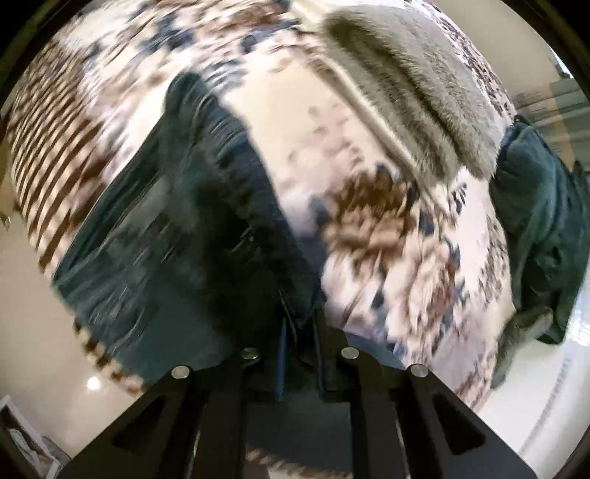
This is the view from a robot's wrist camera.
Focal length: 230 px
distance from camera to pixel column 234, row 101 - 23.2 cm
